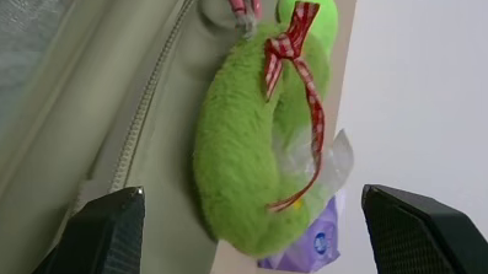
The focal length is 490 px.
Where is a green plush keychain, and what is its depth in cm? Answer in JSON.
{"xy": [259, 103], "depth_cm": 13.2}
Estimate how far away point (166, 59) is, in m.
0.122
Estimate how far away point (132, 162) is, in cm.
11.7
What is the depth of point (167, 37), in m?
0.121
